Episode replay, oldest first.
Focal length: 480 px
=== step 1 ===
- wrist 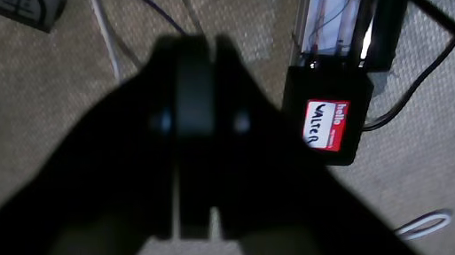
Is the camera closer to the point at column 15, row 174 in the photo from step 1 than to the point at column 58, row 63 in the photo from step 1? no
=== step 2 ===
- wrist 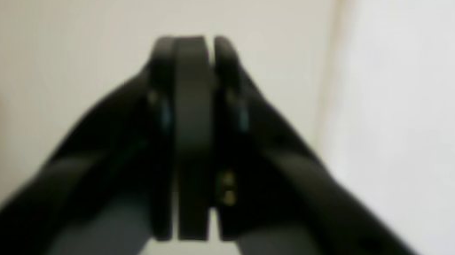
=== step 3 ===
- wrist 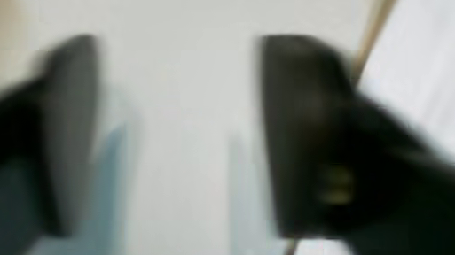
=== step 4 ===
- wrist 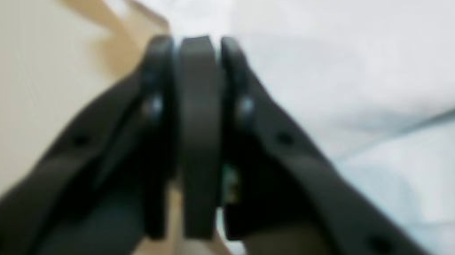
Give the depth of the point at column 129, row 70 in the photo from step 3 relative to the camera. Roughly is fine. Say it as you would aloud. eighteen centimetres
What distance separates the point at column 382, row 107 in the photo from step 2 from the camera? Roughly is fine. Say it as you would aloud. twenty-one centimetres
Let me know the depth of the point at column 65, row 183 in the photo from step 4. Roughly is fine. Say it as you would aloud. seven centimetres
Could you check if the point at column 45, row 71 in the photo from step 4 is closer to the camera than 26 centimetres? yes
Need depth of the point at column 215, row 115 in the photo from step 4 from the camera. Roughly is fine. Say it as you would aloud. ten centimetres
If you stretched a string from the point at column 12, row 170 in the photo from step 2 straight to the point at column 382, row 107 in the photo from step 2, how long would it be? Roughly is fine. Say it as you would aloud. seventeen centimetres
